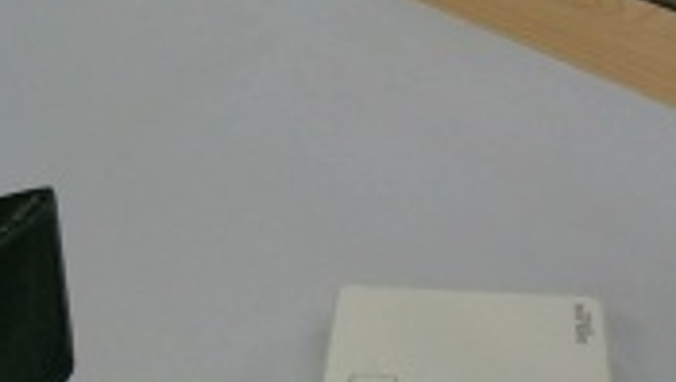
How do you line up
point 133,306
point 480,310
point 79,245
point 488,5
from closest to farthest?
point 480,310 → point 133,306 → point 79,245 → point 488,5

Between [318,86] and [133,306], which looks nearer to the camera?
[133,306]

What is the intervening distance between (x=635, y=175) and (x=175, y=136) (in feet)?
0.643

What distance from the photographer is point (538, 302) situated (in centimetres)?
26.5

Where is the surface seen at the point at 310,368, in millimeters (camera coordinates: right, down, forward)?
(-9, 59, 285)

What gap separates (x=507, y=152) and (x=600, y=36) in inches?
4.81

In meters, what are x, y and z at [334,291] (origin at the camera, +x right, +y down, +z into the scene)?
(-0.001, 0.036, 0.307)

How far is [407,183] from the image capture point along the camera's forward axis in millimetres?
341

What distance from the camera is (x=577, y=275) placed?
30.2cm

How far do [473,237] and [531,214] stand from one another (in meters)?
0.026

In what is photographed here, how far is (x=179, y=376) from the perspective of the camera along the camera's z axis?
28.7 centimetres

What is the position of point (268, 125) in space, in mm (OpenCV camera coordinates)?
(-30, -29, 374)

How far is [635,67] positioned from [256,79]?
187 mm

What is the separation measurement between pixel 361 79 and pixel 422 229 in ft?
0.321

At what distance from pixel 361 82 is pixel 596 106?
0.106m

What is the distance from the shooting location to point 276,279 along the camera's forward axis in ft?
1.024

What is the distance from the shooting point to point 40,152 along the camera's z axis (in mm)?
374

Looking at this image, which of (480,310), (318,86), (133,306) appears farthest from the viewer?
(318,86)

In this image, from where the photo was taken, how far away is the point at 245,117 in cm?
37.9

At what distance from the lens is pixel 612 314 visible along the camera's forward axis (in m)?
0.289

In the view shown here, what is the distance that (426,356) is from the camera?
0.255 metres

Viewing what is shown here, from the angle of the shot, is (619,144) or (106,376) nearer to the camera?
(106,376)

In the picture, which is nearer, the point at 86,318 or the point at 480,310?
the point at 480,310
